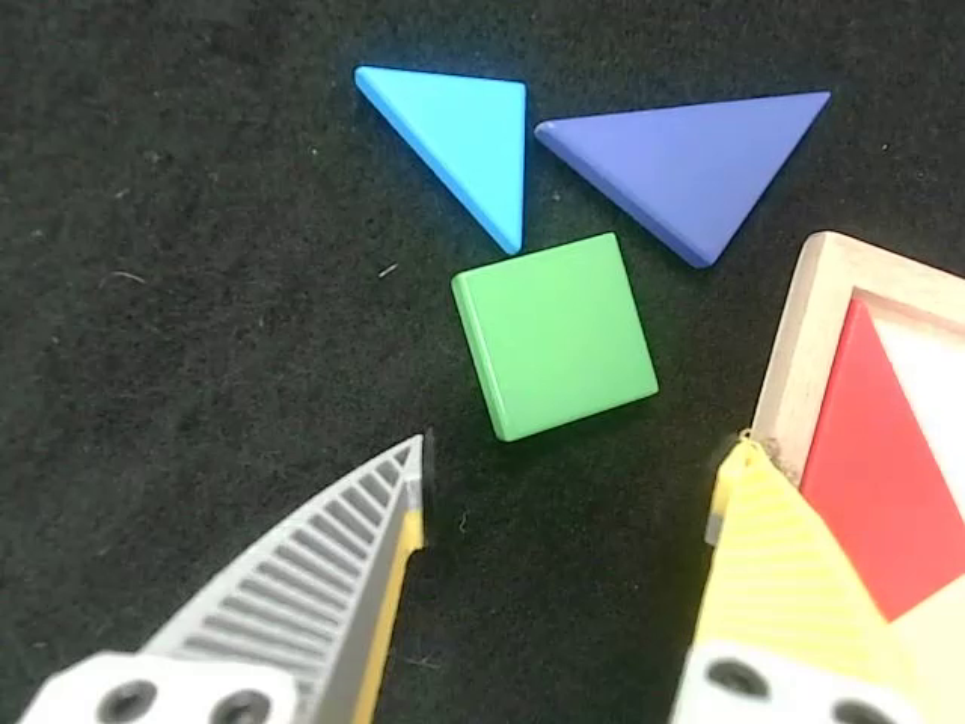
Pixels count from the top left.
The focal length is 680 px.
(1) Width of the green square greater than 1.9 cm?
Solution: yep
(2) Can you estimate how far the square wooden tray @ (798, 340) is from the purple triangle @ (686, 159)? Give it in centimetres.
Solution: 4.7 cm
